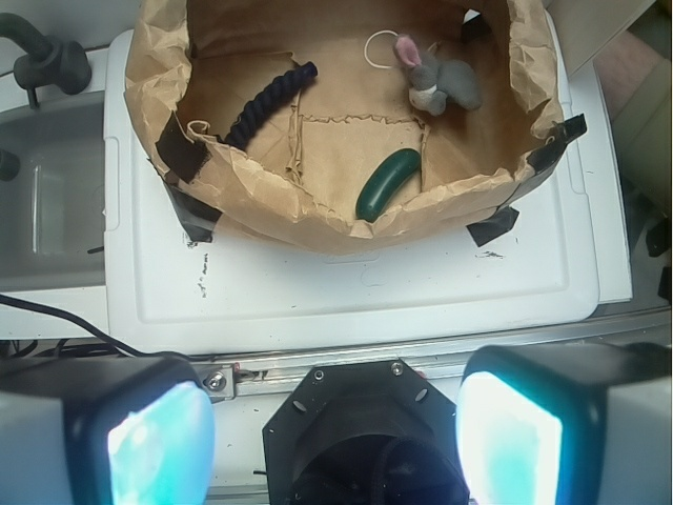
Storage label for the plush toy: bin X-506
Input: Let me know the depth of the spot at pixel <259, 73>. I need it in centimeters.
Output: 29.3 cm
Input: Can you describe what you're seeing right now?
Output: I see an open brown paper bag held with black tape on a white surface, with a grey plush animal, a dark green pickle-like object and a dark twisted object inside, and my gripper in the foreground.
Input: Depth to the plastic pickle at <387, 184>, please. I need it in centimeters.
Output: 26.6 cm
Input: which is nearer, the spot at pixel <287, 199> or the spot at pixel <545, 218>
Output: the spot at pixel <287, 199>
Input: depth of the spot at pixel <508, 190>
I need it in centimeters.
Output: 17.2 cm
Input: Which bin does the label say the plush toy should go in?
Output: The plush toy should go in bin X-506.
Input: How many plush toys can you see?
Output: There is one plush toy.
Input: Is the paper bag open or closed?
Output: Open
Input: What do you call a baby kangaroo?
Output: A joey
